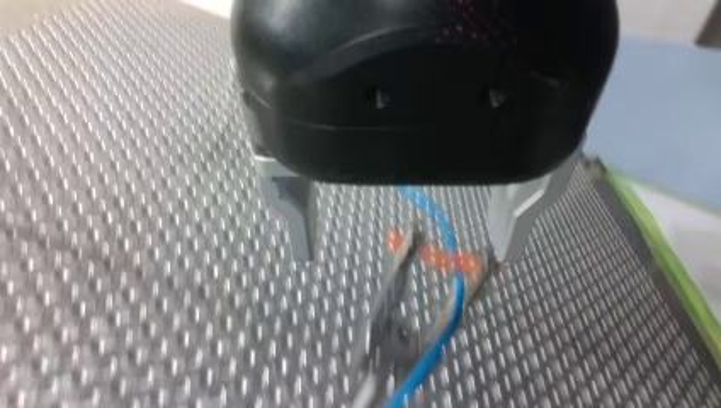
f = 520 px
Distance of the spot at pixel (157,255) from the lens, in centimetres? 35.2
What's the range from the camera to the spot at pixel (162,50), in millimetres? 601
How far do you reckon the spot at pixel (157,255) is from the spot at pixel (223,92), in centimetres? 27.7
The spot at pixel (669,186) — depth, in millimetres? 884
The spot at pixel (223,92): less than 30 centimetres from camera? No.
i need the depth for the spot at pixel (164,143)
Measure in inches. 18.1
